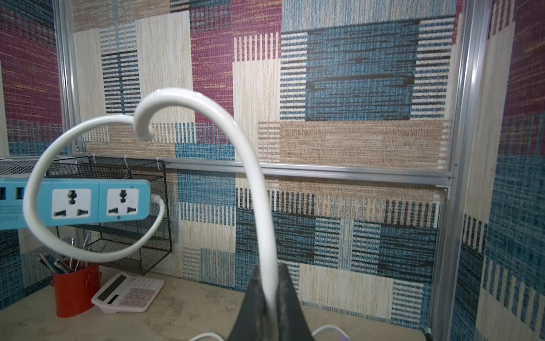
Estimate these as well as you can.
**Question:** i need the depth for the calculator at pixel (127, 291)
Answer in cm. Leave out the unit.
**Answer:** 57.1

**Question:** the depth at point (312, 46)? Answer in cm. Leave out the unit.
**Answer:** 50.6

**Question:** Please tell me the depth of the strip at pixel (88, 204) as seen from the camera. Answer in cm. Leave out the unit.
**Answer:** 23.3

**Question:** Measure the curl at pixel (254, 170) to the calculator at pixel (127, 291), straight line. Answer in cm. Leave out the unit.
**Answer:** 72.5

